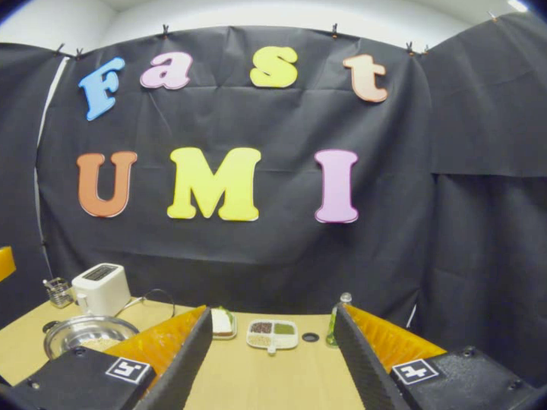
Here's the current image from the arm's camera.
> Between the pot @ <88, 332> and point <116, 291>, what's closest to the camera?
pot @ <88, 332>
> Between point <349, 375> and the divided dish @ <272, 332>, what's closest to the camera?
point <349, 375>
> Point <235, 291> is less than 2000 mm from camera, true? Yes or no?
Yes.
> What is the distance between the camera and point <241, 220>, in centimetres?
92.9
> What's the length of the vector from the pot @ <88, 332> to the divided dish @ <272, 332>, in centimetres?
55.8
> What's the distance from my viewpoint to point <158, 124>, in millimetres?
910
